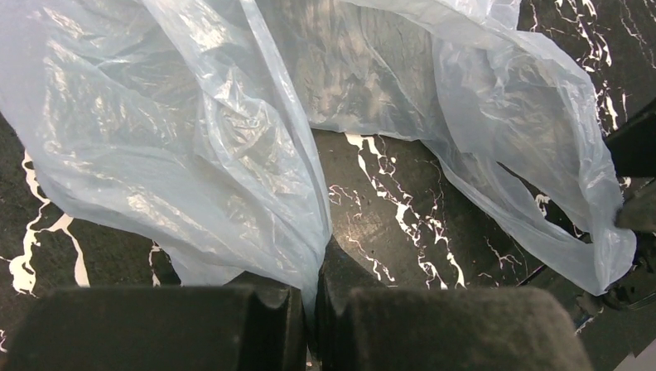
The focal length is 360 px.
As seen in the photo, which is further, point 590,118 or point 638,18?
point 638,18

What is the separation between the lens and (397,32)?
0.21 meters

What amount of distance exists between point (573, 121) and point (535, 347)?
7.85 inches

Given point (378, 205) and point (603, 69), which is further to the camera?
point (603, 69)

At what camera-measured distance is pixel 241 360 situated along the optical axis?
3.4 cm

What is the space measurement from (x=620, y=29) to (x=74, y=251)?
1.765 feet

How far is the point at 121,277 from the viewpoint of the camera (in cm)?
20.7

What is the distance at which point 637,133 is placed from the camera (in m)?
0.24

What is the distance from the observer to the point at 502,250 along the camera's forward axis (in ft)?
1.00

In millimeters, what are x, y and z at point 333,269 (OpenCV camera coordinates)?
(1, 21, 90)

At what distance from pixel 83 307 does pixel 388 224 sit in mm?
249

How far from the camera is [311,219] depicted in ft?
0.36

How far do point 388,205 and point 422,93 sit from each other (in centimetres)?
8.4

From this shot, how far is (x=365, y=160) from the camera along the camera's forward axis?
26.9 centimetres

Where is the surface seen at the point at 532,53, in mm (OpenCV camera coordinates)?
(105, -68, 186)

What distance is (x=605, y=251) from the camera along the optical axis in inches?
8.33

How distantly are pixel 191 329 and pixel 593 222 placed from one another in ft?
0.79

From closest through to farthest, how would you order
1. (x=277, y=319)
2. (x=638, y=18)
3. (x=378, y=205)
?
(x=277, y=319) → (x=378, y=205) → (x=638, y=18)

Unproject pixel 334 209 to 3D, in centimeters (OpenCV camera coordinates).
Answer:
(0.4, 1.7, 25.7)

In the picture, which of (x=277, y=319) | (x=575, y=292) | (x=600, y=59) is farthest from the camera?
(x=600, y=59)

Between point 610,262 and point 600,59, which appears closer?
point 610,262

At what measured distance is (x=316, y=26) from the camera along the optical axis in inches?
8.36

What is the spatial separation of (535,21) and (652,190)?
235mm
